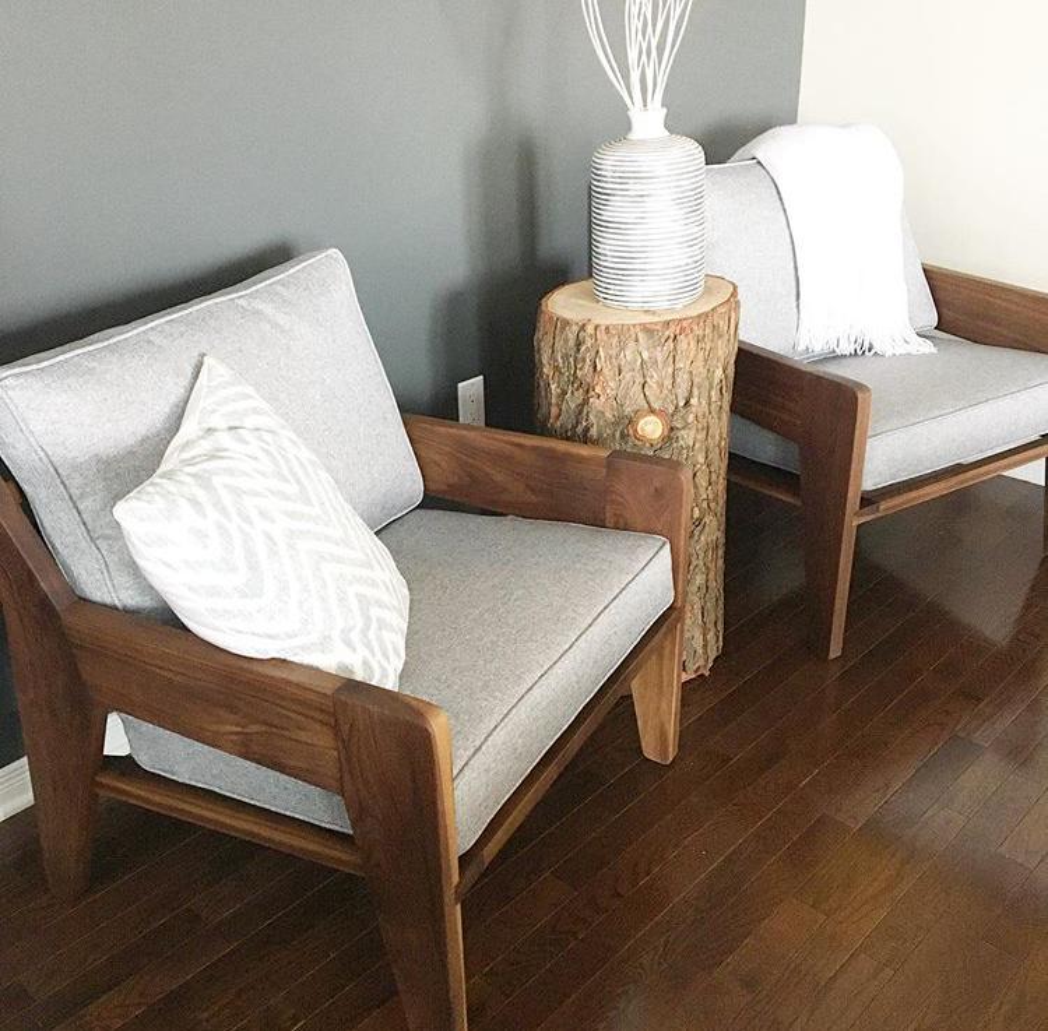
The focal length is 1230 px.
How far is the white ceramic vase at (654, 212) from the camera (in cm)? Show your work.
Edge pixels: (647, 138), (647, 310)
Real size ≈ 27.4 cm
Size in pixels = 310 − 138 = 172 px
Depth = focal length × real size ÷ size in pixels = 1230 × 27.4 ÷ 172 = 195.9 cm
